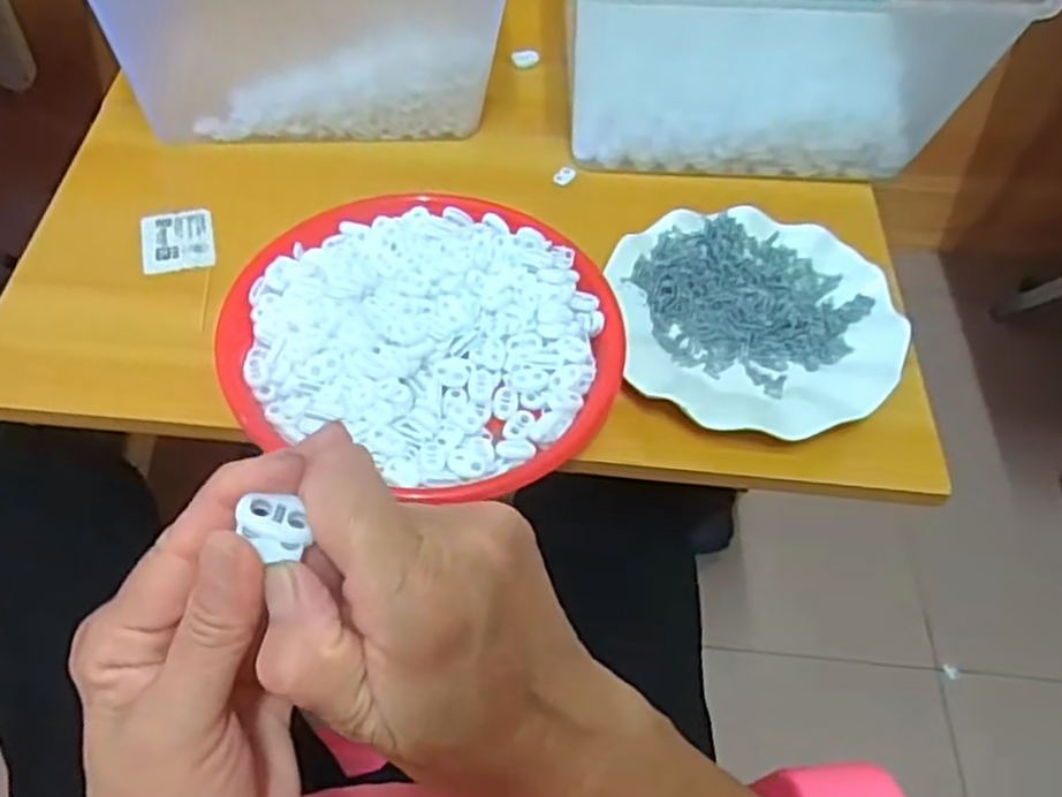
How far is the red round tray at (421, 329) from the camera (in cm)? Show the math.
Edge pixels: (215, 347), (625, 347)
Actual size ~ 24.9 cm
Apparent size = 625 - 215 = 410 px
Focal length ~ 830 px
Distance = focal length * actual size / apparent size = 830 * 24.9 / 410 = 50.4 cm
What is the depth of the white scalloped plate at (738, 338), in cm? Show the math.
Edge pixels: (625, 323), (910, 325)
Actual size ~ 17.9 cm
Apparent size = sqrt((910 - 625)**2 + (325 - 323)**2) = 285 px
Distance = focal length * actual size / apparent size = 830 * 17.9 / 285 = 52.1 cm
